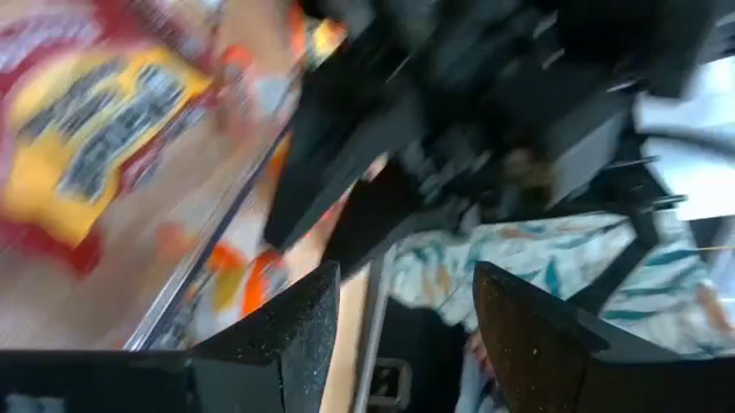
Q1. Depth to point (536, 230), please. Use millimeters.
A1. 2332

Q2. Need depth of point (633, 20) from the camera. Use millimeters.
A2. 154

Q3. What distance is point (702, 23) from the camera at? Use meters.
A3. 0.143

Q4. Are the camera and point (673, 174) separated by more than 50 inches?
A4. Yes

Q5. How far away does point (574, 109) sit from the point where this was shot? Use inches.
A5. 5.8

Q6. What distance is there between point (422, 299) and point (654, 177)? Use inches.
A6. 67.7

